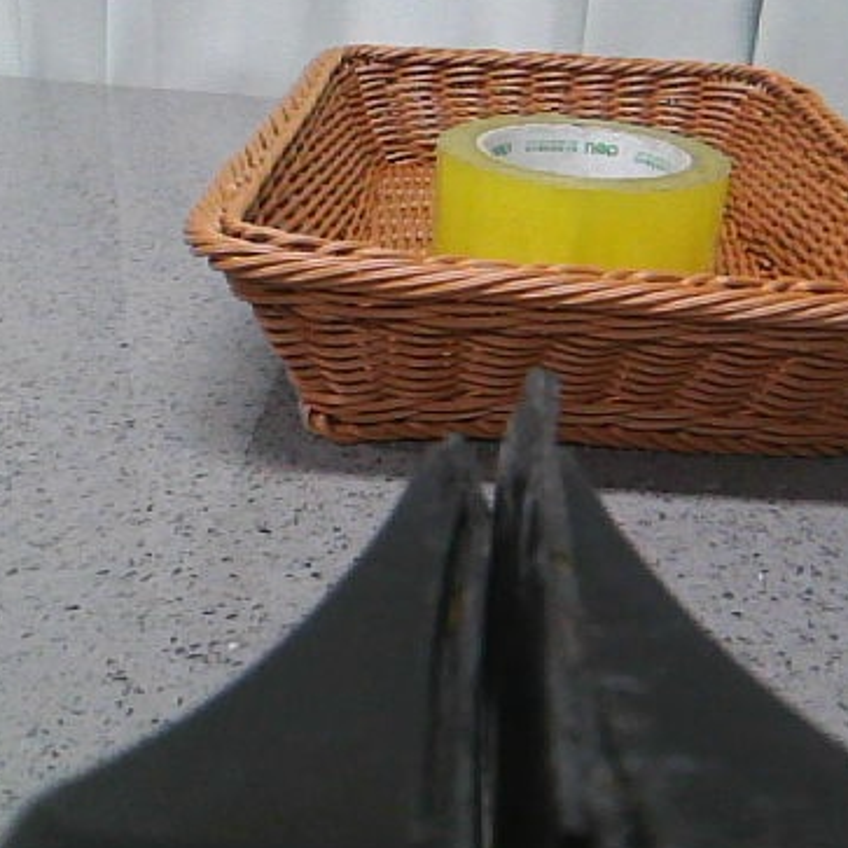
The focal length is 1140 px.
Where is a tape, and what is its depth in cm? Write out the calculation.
Position in the image: (550, 190)
Edge pixels: (438, 183), (722, 199)
Size in pixels = sqrt((722 - 438)**2 + (199 - 183)**2) = 284 px
Actual size ~ 10.3 cm
Distance from the camera = focal length * actual size / size in pixels = 1140 * 10.3 / 284 = 41.3 cm
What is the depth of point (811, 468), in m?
0.35
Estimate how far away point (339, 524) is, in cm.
29.9
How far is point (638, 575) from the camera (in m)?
0.09
